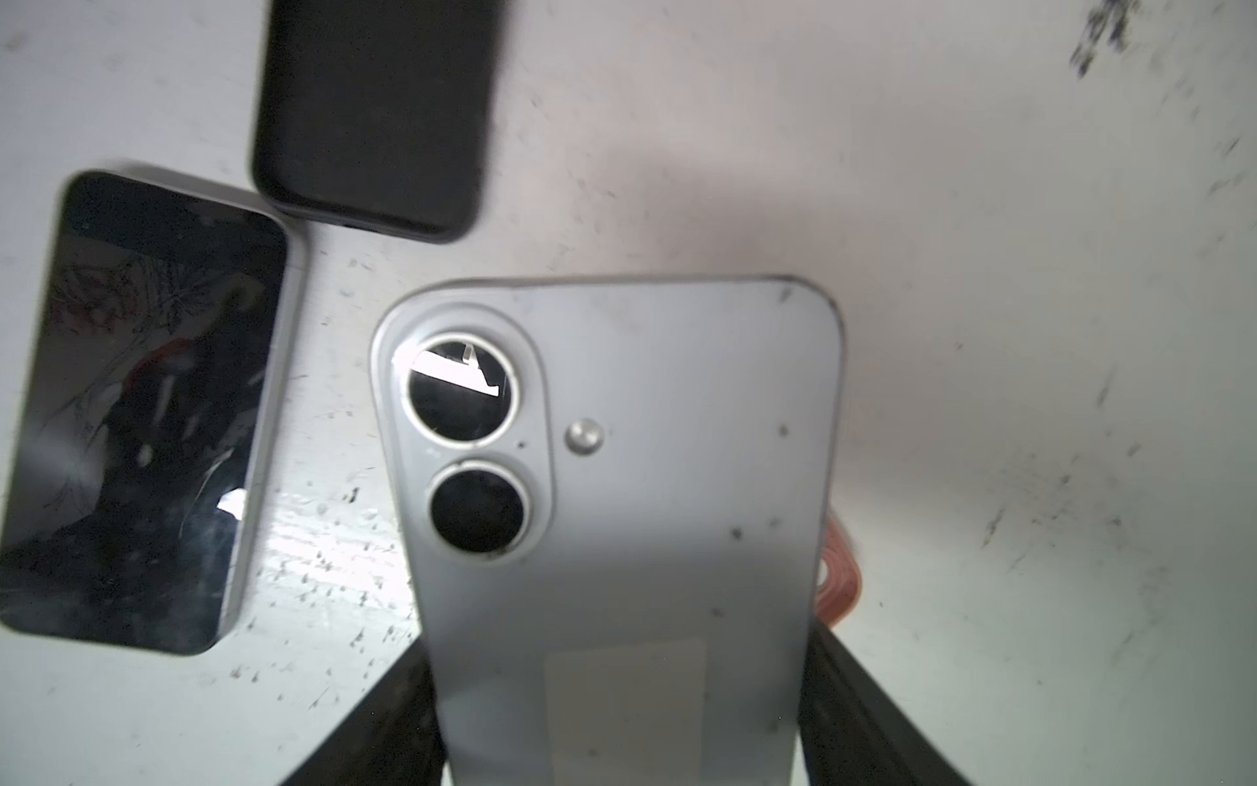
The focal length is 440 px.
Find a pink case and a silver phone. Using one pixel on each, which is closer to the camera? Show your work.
Pink case: at (840, 578), depth ~ 19.0 cm
Silver phone: at (613, 509), depth ~ 6.6 cm
Depths: 6.6 < 19.0
Closer: silver phone
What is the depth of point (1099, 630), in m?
0.214
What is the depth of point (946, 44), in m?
0.193
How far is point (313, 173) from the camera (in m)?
0.157
